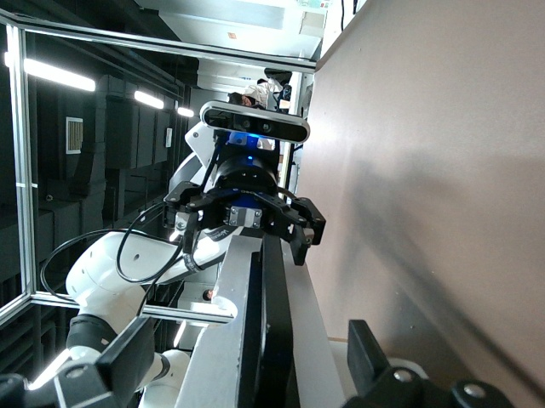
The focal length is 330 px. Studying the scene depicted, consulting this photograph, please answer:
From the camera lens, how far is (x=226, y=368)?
182mm

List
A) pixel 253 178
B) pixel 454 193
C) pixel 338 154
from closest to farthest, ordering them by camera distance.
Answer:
pixel 454 193 → pixel 253 178 → pixel 338 154

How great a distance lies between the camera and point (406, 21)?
0.437 m

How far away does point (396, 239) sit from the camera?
0.388m

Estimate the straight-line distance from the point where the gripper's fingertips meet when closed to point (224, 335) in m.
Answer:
0.053

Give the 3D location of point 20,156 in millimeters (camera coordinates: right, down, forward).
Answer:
(-1085, -207, 1390)

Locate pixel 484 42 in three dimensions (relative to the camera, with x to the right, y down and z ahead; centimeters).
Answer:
(17.2, -13.3, 26.7)

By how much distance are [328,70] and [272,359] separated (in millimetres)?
1007

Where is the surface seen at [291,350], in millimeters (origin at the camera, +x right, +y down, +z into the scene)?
(8, 69, 155)

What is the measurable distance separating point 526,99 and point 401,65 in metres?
0.250

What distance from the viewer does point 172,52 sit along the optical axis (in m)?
1.273

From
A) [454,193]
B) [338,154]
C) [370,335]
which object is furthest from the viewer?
[338,154]

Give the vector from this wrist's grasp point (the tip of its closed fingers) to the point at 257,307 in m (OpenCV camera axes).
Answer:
(0.000, 0.003, 0.040)

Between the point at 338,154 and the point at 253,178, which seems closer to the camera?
the point at 253,178

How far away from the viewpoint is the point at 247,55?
1.276 meters

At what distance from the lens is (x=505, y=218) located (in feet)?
0.726

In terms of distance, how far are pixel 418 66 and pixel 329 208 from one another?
42.6cm

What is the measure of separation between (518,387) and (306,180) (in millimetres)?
1000

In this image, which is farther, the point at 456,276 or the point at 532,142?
the point at 456,276

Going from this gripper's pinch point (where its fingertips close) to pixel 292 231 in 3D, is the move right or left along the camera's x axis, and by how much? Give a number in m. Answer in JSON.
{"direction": "right", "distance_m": 0.028}

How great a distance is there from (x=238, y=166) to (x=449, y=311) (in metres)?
0.244

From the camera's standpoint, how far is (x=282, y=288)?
194 millimetres

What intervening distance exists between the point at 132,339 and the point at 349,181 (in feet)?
1.783

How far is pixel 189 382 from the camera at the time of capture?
6.87 inches

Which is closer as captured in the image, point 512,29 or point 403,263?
point 512,29

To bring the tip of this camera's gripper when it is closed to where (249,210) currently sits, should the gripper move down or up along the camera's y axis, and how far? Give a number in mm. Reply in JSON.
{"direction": "up", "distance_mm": 55}

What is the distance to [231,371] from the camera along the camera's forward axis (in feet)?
0.592
